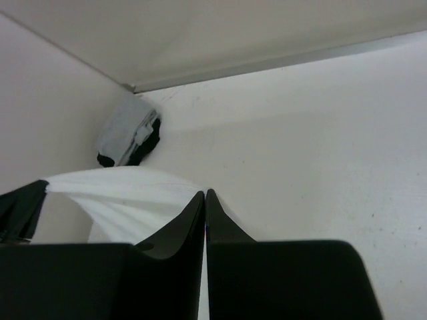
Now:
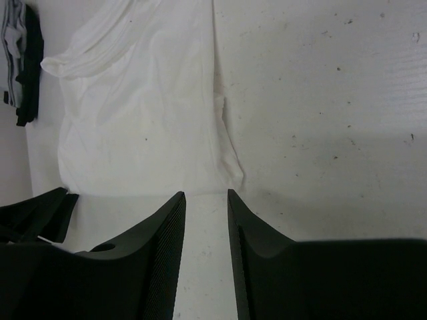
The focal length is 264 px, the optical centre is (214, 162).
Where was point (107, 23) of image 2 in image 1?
[233, 161]
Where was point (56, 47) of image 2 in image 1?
[173, 149]
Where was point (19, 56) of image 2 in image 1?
[140, 144]
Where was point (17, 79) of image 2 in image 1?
[129, 156]
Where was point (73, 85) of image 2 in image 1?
[184, 179]
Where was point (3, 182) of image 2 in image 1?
[64, 220]
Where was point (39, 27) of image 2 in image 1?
[158, 129]
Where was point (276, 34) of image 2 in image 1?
[346, 218]
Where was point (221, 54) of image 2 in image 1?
[314, 213]
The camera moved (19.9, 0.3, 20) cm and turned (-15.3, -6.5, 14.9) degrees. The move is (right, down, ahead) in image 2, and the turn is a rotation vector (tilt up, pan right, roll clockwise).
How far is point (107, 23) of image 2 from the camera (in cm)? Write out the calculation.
Same point in image 1: (233, 161)
Lens distortion: small
Corrected for the turn = (233, 161) rotated by (15.3, 6.5, -14.9) degrees = (254, 80)
Parallax in x = 254 − 107 = 147 px
Pixels from centre = 254 − 214 = 40 px
Depth = (focal length × move right − pixels from centre × move ahead) ÷ parallax = (264 × 19.9 − 40 × 20) ÷ 147 = (5253.6 − 800) ÷ 147 = 4453.6 ÷ 147 = 30.3 cm
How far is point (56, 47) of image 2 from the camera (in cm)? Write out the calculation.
Same point in image 1: (173, 149)
Lens distortion: small
Corrected for the turn = (173, 149) rotated by (15.3, 6.5, -14.9) degrees = (191, 85)
Parallax in x = 191 − 56 = 135 px
Pixels from centre = 191 − 214 = -23 px
Depth = (focal length × move right − pixels from centre × move ahead) ÷ parallax = (264 × 19.9 − (-23) × 20) ÷ 135 = (5253.6 − (-460)) ÷ 135 = 5713.6 ÷ 135 = 42.3 cm
